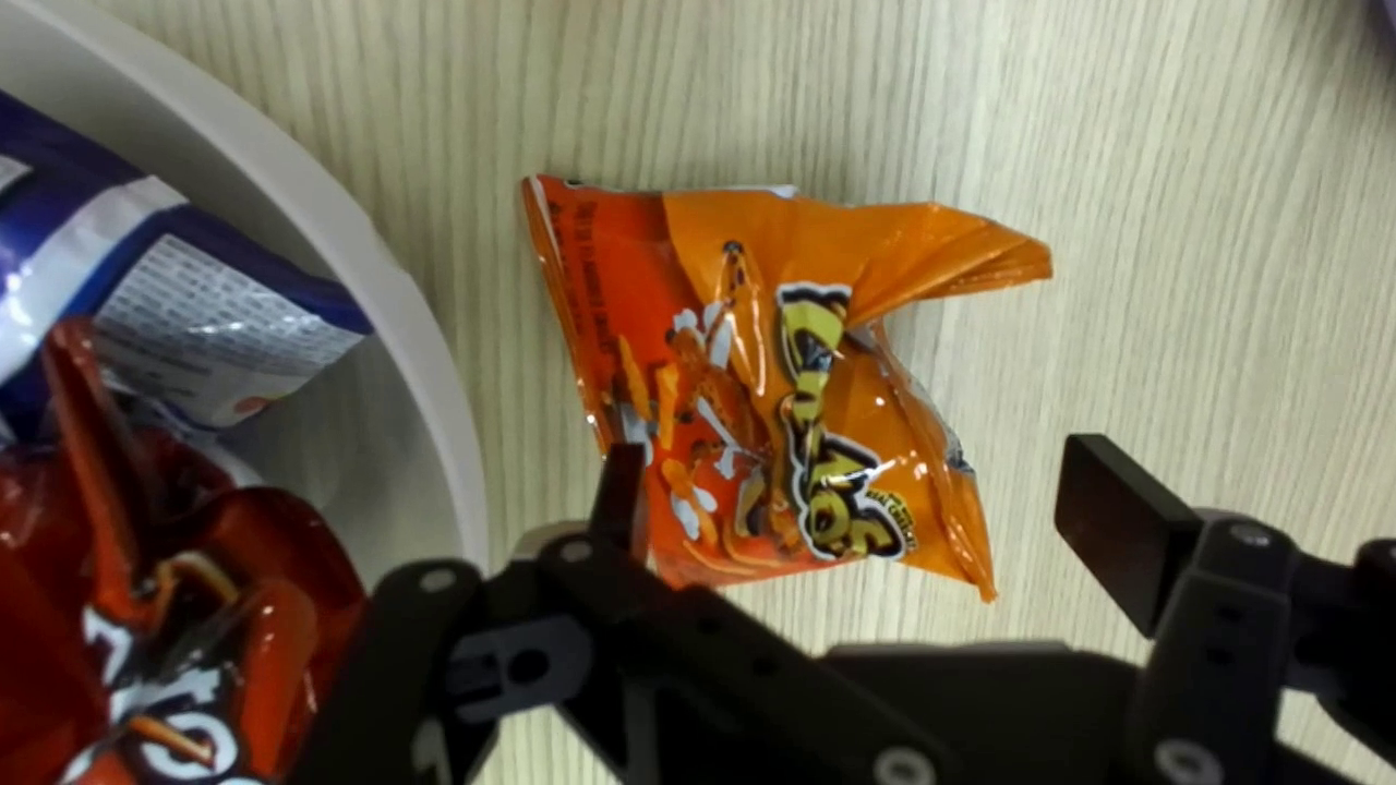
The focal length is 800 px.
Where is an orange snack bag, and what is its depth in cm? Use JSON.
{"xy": [724, 290], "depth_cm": 16.3}
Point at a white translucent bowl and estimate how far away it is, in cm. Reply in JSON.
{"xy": [365, 443], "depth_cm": 21.7}
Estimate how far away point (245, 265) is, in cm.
15.2
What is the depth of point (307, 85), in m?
0.19
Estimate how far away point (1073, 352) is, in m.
0.22
